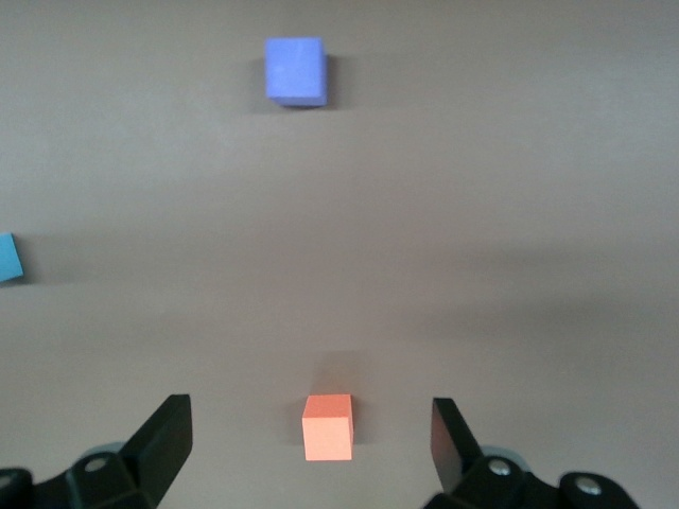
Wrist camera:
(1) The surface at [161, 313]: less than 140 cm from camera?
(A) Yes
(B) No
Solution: (A) Yes
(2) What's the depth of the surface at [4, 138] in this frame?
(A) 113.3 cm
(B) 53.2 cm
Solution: (B) 53.2 cm
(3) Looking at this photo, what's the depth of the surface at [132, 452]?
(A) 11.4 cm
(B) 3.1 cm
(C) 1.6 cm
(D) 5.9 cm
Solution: (A) 11.4 cm
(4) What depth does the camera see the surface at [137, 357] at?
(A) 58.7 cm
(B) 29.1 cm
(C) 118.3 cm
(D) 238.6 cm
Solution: (A) 58.7 cm
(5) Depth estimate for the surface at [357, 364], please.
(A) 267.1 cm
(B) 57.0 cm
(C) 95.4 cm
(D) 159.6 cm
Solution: (B) 57.0 cm
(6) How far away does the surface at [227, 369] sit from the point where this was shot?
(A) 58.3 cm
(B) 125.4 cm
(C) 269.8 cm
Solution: (A) 58.3 cm
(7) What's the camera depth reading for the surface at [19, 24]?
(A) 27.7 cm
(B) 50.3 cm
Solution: (B) 50.3 cm
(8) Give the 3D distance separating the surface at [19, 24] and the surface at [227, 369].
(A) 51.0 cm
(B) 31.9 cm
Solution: (A) 51.0 cm
